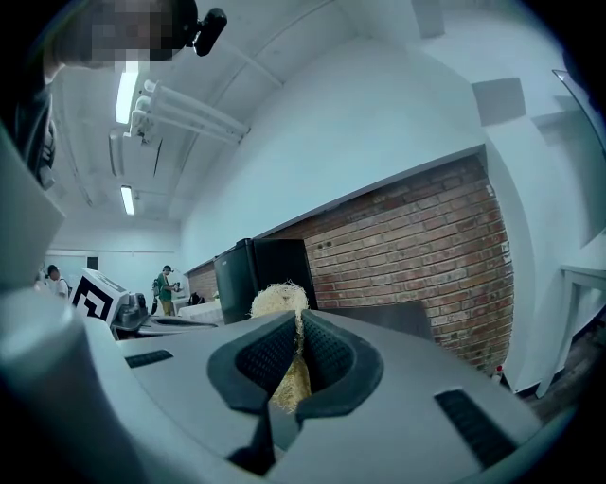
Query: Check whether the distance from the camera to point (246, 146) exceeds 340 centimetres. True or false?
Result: false
